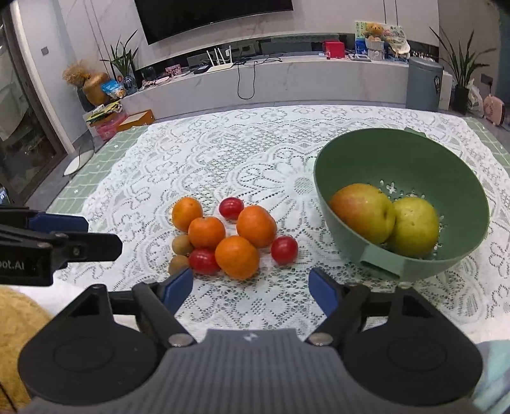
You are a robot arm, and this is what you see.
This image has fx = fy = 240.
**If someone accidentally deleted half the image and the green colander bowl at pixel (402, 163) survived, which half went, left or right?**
left

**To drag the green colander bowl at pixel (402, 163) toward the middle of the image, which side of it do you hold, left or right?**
left

